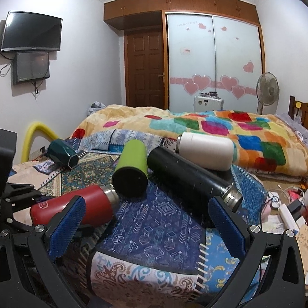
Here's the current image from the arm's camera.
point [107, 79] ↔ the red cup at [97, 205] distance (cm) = 253
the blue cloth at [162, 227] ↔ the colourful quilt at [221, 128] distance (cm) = 73
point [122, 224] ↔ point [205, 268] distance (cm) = 14
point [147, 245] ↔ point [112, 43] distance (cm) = 298
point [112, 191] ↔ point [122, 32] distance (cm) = 327
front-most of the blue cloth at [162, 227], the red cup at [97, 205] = red cup
